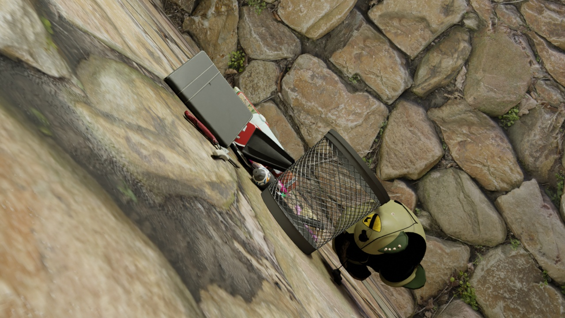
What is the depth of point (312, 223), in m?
1.210
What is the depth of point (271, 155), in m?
1.067
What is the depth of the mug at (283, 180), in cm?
140.5
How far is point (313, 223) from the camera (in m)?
1.343
